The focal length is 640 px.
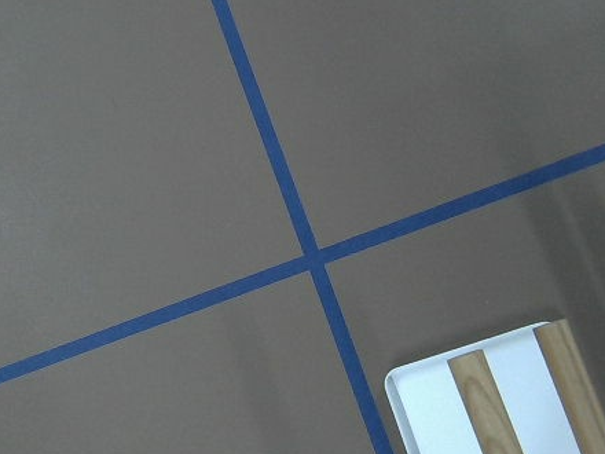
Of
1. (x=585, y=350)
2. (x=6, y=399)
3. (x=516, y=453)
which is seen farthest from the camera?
(x=6, y=399)

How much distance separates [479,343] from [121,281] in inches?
9.20

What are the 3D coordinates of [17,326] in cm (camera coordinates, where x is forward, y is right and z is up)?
(42.9, -19.8, -6.9)

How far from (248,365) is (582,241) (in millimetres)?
218

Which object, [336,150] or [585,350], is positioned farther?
[336,150]

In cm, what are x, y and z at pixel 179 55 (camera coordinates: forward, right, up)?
(45.3, -8.7, 12.0)

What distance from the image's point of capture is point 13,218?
0.445 metres

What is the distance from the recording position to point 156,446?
402 millimetres

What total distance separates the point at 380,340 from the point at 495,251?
89 millimetres

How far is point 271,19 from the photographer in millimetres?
449

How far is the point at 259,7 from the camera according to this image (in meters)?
0.452

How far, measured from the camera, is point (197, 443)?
1.310 feet

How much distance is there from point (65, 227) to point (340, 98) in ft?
0.685

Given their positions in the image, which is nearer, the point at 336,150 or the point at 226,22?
the point at 336,150

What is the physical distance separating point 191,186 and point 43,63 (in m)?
0.151

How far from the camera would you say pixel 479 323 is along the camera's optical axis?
1.293ft

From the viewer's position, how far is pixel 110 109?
45.1 centimetres

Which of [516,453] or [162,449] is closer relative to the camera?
[516,453]

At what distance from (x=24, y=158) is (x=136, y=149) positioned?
86 mm

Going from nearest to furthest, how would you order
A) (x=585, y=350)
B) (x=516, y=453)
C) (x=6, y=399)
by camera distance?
(x=516, y=453) < (x=585, y=350) < (x=6, y=399)

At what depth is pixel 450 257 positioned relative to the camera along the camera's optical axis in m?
0.404

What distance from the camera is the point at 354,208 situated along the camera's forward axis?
0.417 m

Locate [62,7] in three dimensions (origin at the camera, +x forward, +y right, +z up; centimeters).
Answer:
(47.2, -17.7, 16.2)
